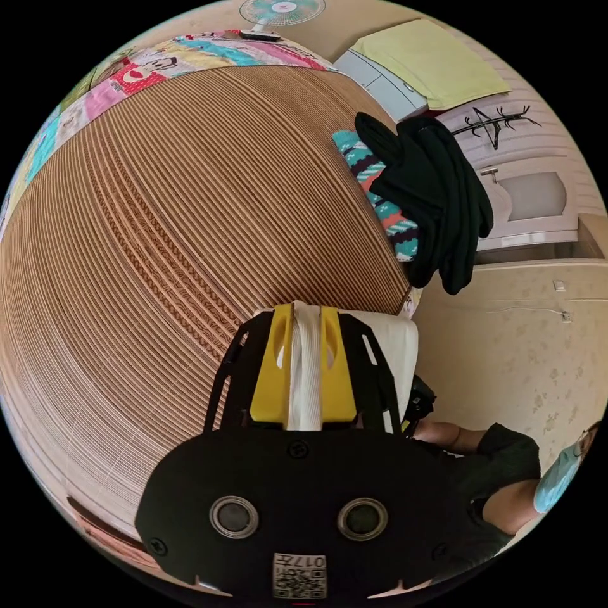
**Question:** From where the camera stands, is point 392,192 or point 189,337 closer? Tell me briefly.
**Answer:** Going with point 189,337.

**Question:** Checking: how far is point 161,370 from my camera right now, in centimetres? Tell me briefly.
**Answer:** Looks like 21.2 cm.

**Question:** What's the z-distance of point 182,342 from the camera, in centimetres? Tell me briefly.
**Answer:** Depth: 23.1 cm.

